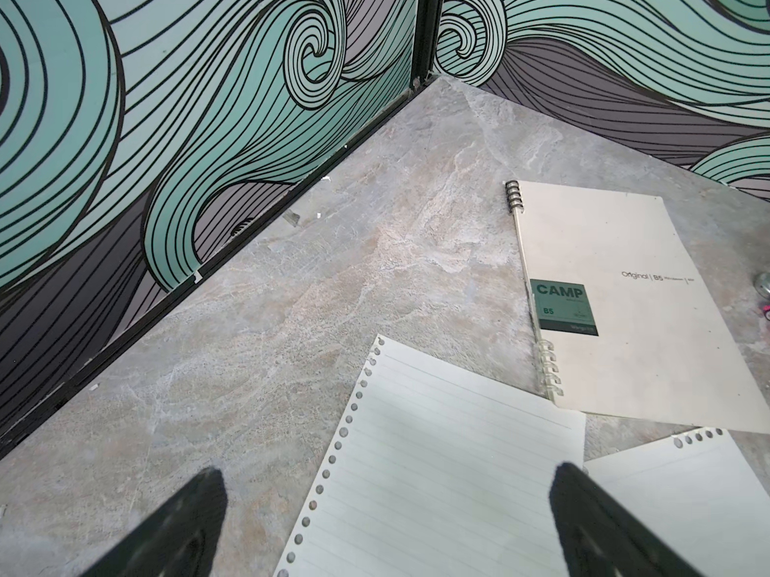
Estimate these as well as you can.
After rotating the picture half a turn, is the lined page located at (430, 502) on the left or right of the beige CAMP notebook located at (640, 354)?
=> right
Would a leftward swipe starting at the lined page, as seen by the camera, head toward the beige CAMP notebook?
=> no
